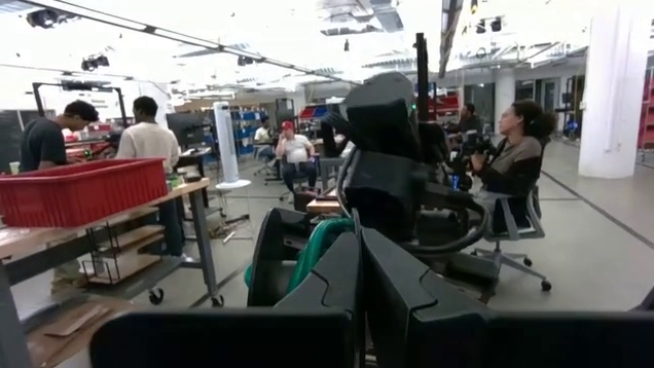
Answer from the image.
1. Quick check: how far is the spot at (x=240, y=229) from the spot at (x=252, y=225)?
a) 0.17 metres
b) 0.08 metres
a)
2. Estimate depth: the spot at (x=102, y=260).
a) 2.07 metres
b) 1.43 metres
a)
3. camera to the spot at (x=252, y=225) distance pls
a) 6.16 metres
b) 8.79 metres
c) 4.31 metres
c)
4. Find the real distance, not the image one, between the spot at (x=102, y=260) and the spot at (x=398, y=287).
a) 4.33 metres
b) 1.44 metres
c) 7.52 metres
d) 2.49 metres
d)
